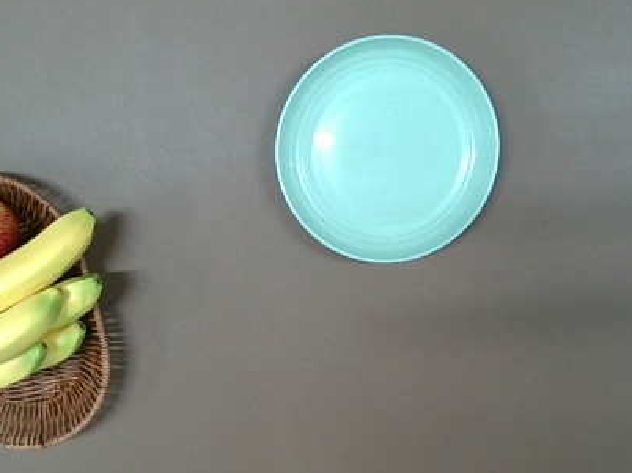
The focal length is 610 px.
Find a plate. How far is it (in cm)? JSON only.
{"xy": [385, 131], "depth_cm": 55.7}
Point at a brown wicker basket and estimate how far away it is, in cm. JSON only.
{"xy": [40, 412], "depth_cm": 63.1}
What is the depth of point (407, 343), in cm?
60.5
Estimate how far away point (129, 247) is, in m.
0.599
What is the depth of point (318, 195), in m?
0.569
